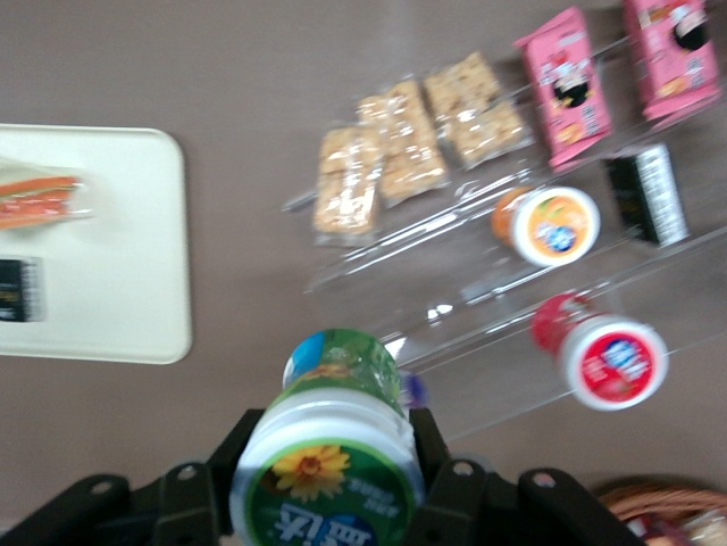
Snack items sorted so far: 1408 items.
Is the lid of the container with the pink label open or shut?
Shut

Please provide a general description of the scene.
A black gripper holds a container with a green floral label above a brownish-grey surface. A transparent rack nearby displays wrapped snacks, pink packets, a black packet and two further round containers. A pale tray with two items on it lies to the left, and part of a woven basket is visible at the lower right.

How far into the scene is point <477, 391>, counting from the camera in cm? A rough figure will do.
51

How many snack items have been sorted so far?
1408 items

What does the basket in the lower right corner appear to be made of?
Woven wicker or a similar material

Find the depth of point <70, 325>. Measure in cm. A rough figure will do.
52

